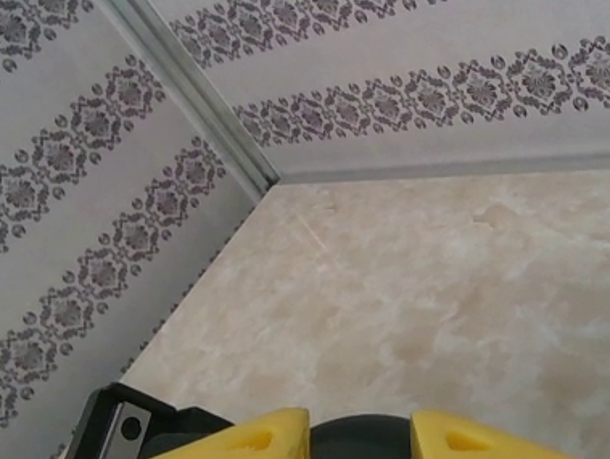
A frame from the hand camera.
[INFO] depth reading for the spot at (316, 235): 0.71 m
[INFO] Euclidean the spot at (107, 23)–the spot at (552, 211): 0.57 m
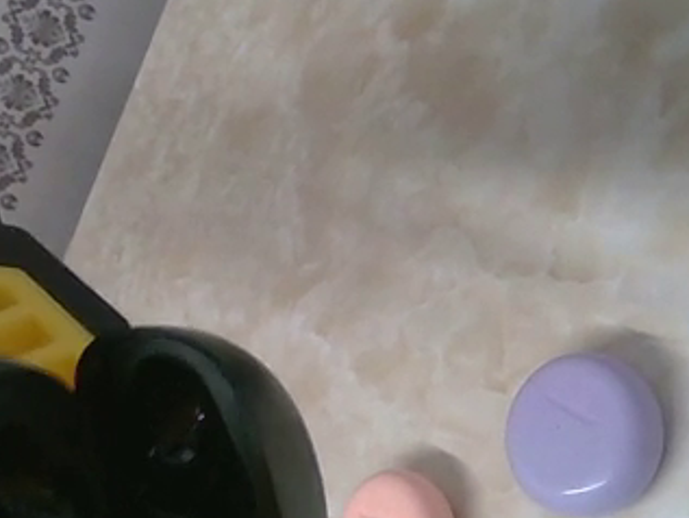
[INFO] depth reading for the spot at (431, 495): 0.29 m
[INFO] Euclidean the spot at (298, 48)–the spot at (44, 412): 0.44 m
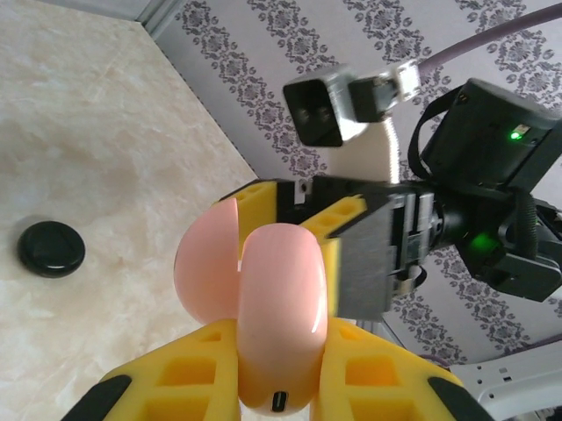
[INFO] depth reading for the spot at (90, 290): 0.30 m
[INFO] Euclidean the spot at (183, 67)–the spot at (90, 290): 0.56 m
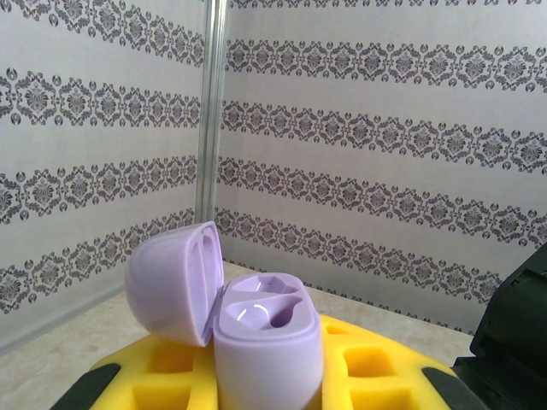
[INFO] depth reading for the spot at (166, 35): 0.65 m
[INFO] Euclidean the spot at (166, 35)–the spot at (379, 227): 0.58 m
